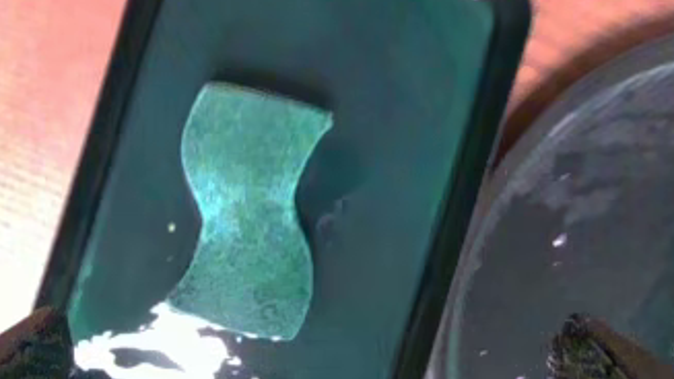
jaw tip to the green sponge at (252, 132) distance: 23.1 cm.
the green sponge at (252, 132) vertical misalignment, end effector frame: 8.0 cm down.
